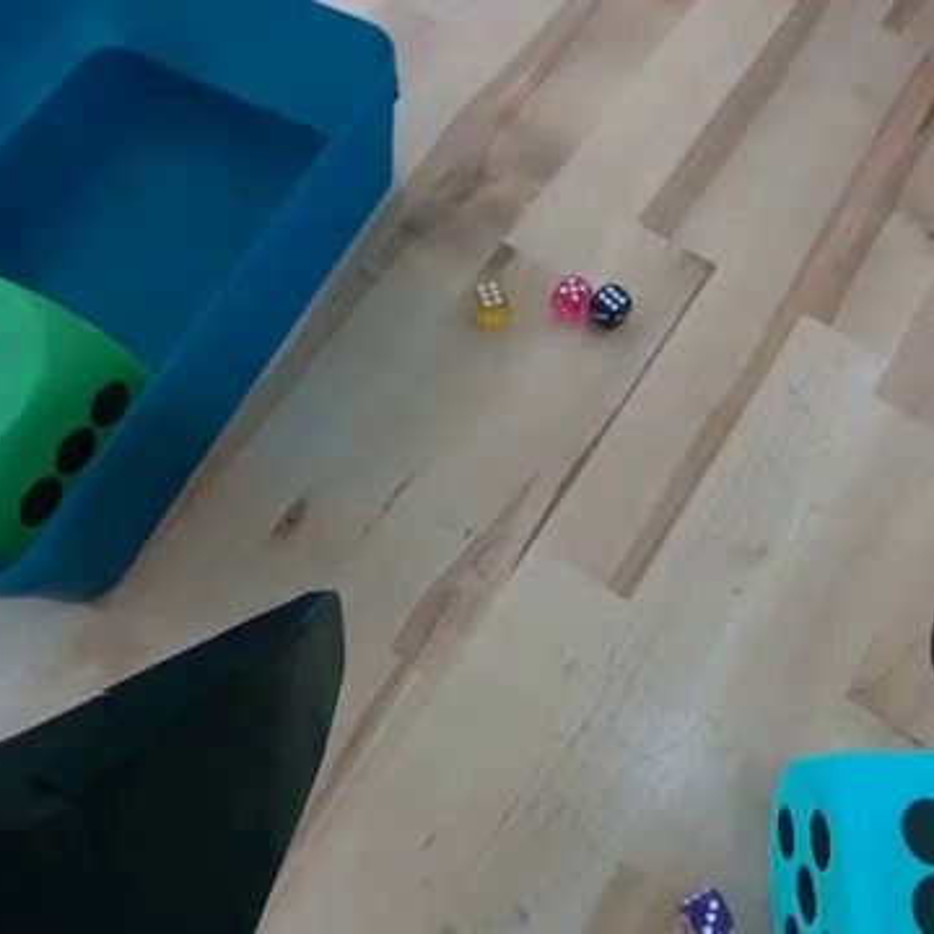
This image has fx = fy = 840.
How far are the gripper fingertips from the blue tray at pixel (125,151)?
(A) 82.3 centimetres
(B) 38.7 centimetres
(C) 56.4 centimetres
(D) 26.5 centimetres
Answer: (B) 38.7 centimetres
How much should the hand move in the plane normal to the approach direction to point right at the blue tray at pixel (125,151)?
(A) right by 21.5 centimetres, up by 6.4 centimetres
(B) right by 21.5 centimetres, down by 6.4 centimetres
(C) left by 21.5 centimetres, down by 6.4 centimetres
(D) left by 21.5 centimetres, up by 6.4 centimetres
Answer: (D) left by 21.5 centimetres, up by 6.4 centimetres
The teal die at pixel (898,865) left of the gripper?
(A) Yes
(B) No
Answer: (B) No
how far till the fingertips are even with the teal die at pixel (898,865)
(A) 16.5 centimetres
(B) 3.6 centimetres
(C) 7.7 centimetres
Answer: (C) 7.7 centimetres
